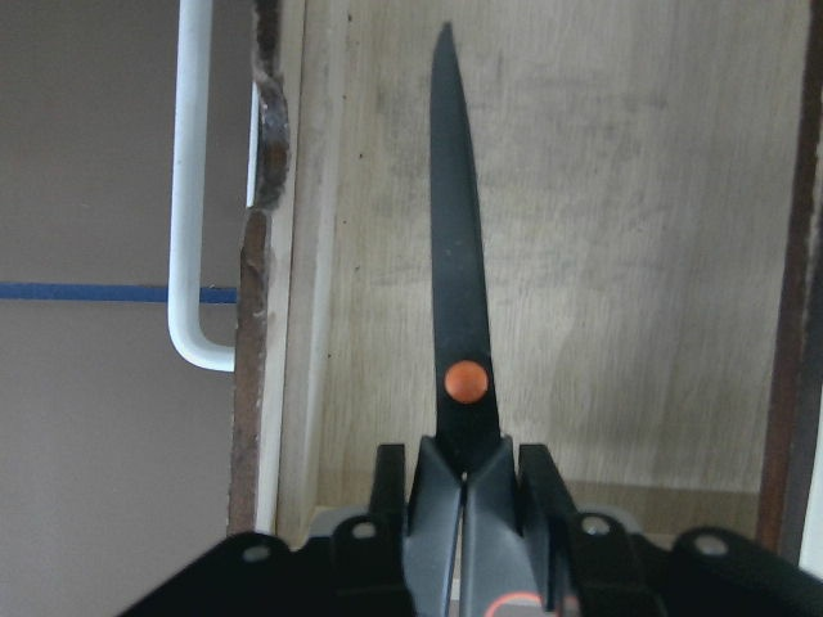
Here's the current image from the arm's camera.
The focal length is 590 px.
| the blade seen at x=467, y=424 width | 1.2 centimetres |
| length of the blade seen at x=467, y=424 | 10.6 centimetres |
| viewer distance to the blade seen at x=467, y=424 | 14.2 centimetres |
